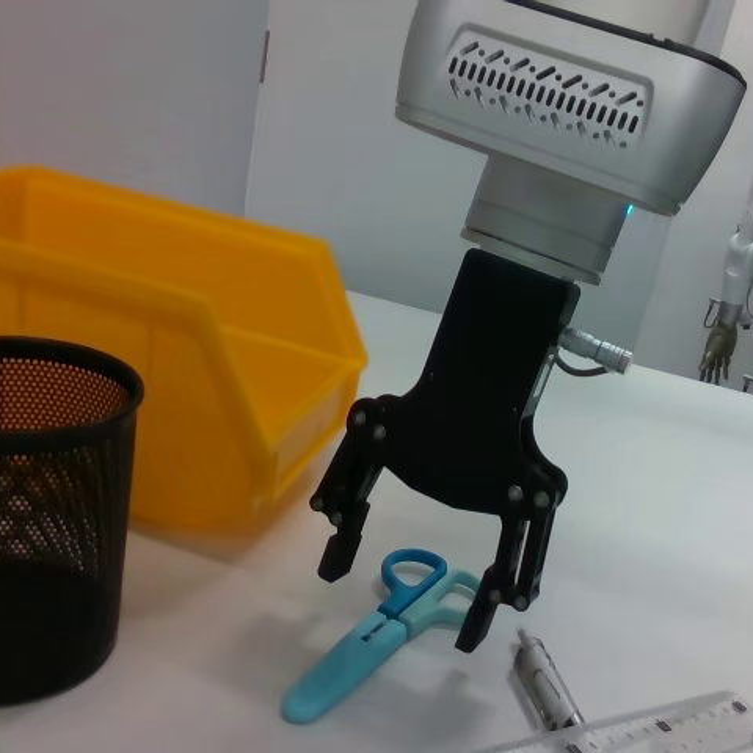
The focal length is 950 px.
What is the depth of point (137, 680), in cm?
35.1
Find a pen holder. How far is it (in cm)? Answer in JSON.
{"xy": [27, 502], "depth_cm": 30.2}
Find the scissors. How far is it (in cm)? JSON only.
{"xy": [364, 640], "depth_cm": 38.6}
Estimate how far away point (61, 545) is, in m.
0.315
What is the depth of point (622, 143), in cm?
27.3
